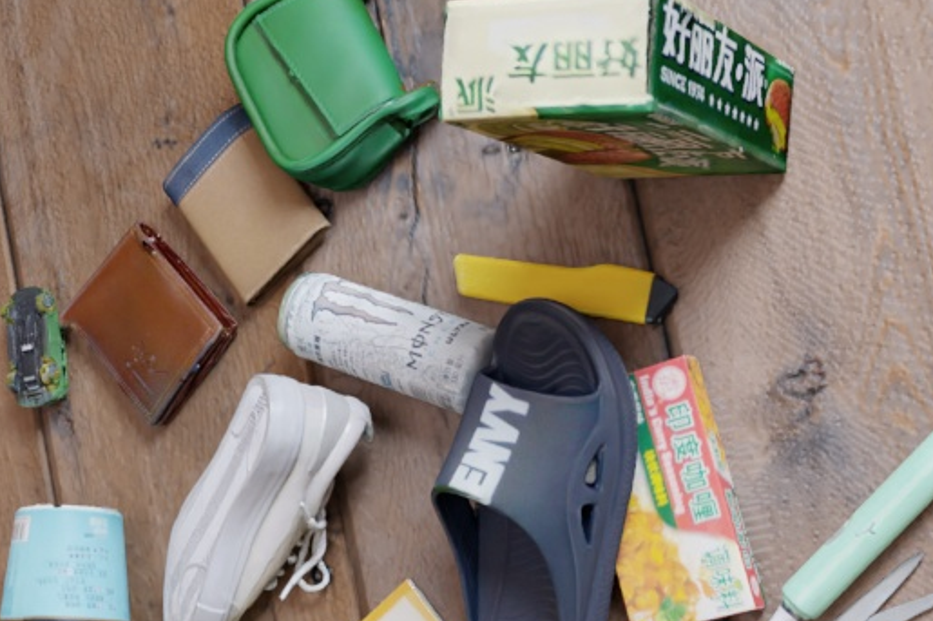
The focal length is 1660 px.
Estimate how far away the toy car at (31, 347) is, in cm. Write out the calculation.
Opposite edges: (30, 286), (40, 408)
True size ~ 9.3 cm
Size in pixels = sqrt((40 - 30)**2 + (408 - 286)**2) = 122 px
Distance from the camera = focal length * true size / size in pixels = 1660 * 9.3 / 122 = 126.5 cm
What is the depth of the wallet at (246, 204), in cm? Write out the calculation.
Opposite edges: (195, 140), (292, 263)
True size ~ 10.8 cm
Size in pixels = sqrt((292 - 195)**2 + (263 - 140)**2) = 157 px
Distance from the camera = focal length * true size / size in pixels = 1660 * 10.8 / 157 = 114.2 cm
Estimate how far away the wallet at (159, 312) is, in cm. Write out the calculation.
Opposite edges: (99, 266), (200, 381)
True size ~ 11.0 cm
Size in pixels = sqrt((200 - 99)**2 + (381 - 266)**2) = 153 px
Distance from the camera = focal length * true size / size in pixels = 1660 * 11.0 / 153 = 119.3 cm
